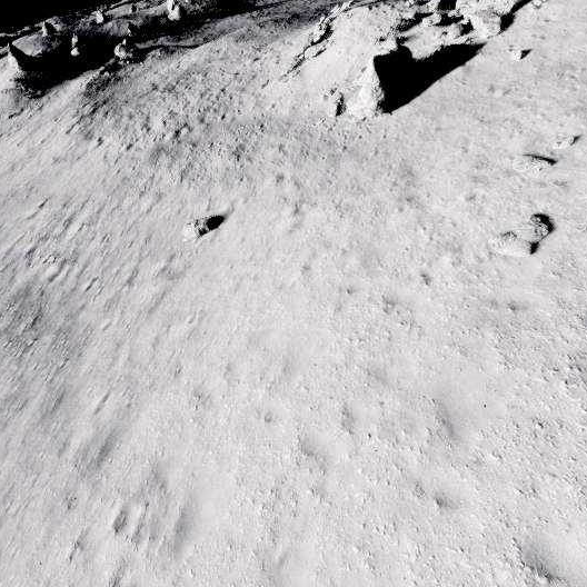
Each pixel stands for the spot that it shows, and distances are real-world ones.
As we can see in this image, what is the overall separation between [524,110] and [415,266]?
745 centimetres

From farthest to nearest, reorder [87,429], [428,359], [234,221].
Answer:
[234,221], [87,429], [428,359]

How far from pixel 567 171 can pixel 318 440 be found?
9.26 meters

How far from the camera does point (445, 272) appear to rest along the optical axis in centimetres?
875

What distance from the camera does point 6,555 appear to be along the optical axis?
9408mm

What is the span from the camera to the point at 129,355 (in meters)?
13.2

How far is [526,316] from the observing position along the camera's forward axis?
6.85 metres

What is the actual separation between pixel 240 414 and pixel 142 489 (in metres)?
2.93

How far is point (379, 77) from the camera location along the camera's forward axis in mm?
15714

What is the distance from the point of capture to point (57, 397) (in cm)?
1345

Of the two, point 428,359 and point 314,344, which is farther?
point 314,344

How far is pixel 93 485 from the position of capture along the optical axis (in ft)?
31.6

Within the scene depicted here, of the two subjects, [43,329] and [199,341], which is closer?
[199,341]

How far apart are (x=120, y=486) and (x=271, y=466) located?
4459 mm

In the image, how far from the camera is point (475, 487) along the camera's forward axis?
5280 mm

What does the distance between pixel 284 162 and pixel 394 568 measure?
56.5 feet

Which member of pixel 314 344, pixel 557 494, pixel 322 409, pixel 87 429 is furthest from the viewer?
pixel 87 429

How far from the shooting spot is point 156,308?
48.0 ft

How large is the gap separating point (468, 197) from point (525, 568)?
357 inches

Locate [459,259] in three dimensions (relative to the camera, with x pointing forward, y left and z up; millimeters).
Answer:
(8814, -4242, 848)

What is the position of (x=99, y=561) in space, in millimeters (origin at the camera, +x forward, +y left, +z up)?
(7893, 4266, -5955)

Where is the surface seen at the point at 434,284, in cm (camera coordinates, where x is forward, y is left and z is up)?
(868, -353, 22)

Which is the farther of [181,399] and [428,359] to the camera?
[181,399]
